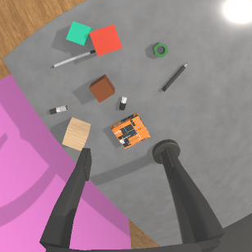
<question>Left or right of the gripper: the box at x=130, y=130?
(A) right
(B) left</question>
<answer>A</answer>
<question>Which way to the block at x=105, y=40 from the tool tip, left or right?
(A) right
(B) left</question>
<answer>B</answer>
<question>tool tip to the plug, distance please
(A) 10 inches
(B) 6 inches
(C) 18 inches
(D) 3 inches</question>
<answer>A</answer>
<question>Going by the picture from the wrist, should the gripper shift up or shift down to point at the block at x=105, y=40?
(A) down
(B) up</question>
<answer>B</answer>
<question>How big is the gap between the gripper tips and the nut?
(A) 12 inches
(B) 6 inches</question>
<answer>A</answer>
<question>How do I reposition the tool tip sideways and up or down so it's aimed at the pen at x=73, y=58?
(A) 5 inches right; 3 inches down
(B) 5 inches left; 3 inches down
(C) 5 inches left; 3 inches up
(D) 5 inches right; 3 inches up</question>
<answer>C</answer>
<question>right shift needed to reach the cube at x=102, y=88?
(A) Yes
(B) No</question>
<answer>B</answer>
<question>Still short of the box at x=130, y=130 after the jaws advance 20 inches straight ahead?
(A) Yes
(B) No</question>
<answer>B</answer>
